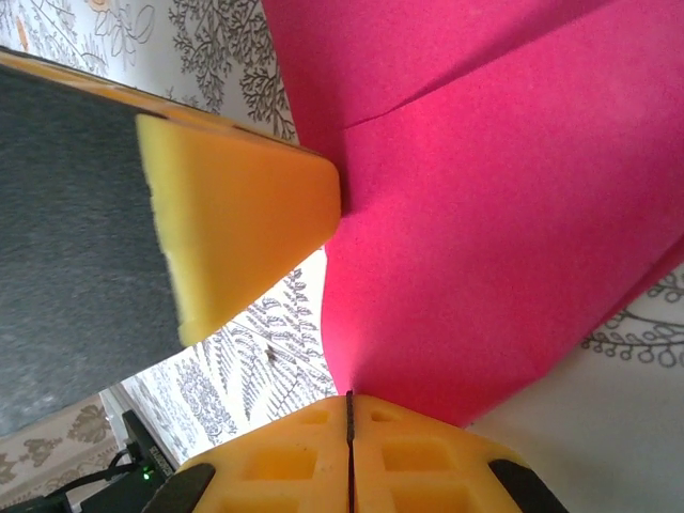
<question>What's the depth to point [228, 367] in centimetres? Answer in JSON.</question>
<answer>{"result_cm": 17.5}</answer>
<question>How far off is point [586, 477] from whoever took this picture in centimetres? Answer in JSON.</question>
<answer>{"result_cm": 6.7}</answer>
<question>Depth estimate for point [622, 207], please. Use centimetres. Answer in JSON.</question>
<answer>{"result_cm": 5.1}</answer>
<question>Let me know the depth of point [306, 270]. Use centimetres. Answer in JSON.</question>
<answer>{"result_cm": 10.9}</answer>
<question>Given 3 cm, is point [304, 177] nearer the camera than that? Answer in JSON.</question>
<answer>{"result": false}</answer>
